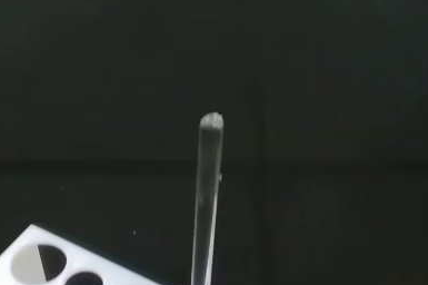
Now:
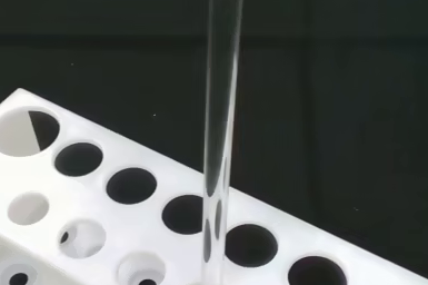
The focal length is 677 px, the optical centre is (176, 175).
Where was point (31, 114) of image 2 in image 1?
[40, 246]
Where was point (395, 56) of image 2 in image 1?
[332, 178]
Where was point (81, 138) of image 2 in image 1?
[84, 268]
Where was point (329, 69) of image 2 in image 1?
[279, 190]
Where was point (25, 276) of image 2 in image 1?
out of view
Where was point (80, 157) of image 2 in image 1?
[83, 282]
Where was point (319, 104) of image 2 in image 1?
[272, 220]
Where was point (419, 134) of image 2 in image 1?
[354, 246]
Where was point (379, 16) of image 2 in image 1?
[318, 142]
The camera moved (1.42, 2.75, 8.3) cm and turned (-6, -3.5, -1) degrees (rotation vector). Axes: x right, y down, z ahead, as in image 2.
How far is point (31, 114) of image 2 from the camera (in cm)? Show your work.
In image 1: (40, 246)
Lens distortion: small
With the camera's turn undone = (40, 246) rotated by (6, 3.5, 1) degrees = (83, 172)
Disparity in y = 172 - 114 = 58 px
Pixels from centre = 172 - 175 = -3 px
Depth = (focal length × move down - pixels from centre × move ahead) / disparity = (677 × 2.75 - (-3) × 8.3) / 58 = (1861.75 - (-24.9)) / 58 = 1886.65 / 58 = 32.5 cm
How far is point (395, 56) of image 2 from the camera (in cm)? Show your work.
In image 1: (332, 178)
Lens distortion: small
With the camera's turn undone = (332, 178) rotated by (6, 3.5, 1) degrees = (378, 109)
Disparity in y = 109 - 56 = 53 px
Pixels from centre = 109 - 175 = -66 px
Depth = (focal length × move down - pixels from centre × move ahead) / disparity = (677 × 2.75 - (-66) × 8.3) / 53 = (1861.75 - (-547.8)) / 53 = 2409.55 / 53 = 45.5 cm
